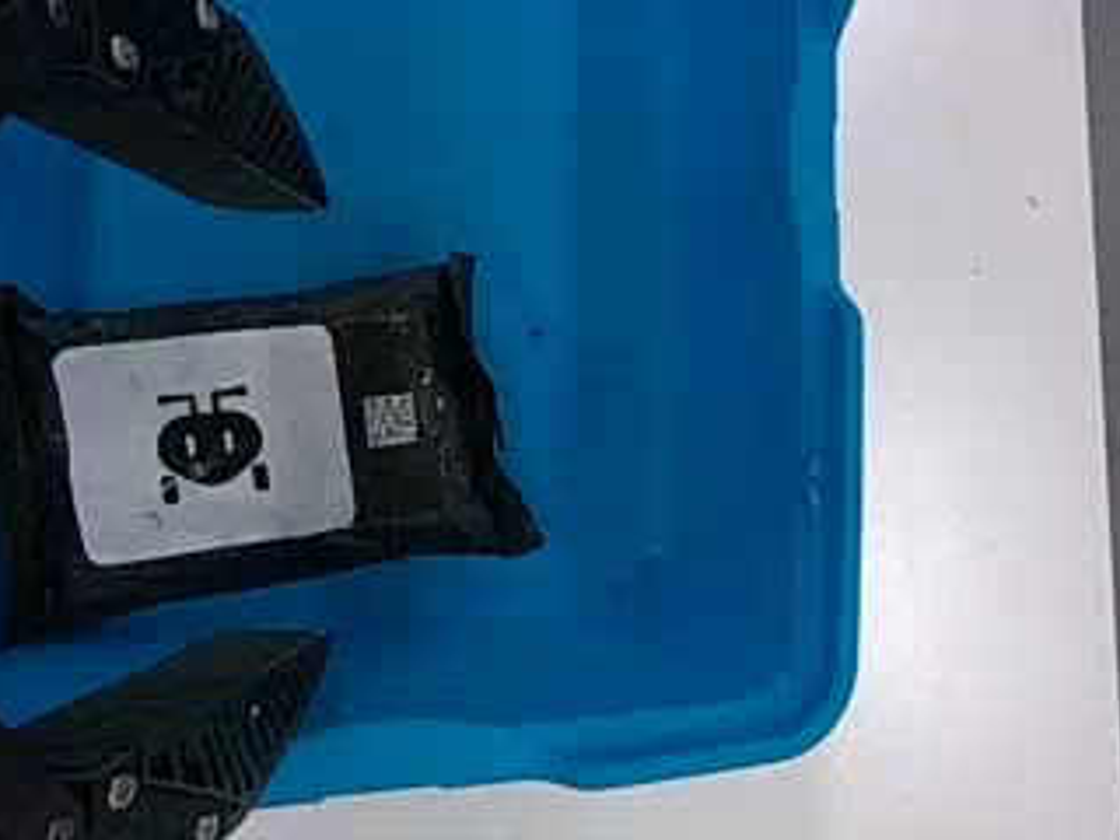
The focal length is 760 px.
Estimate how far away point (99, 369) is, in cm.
18.6
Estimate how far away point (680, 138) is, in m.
0.260
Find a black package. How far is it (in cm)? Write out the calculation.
Location: (243, 446)
Endpoints: (240, 301), (272, 583)
Size in pixels = √((272 − 240)² + (583 − 301)²) = 284 px
True size ≈ 7.3 cm
Depth = focal length × true size / size in pixels = 760 × 7.3 / 284 = 19.5 cm
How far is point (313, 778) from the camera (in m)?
0.165
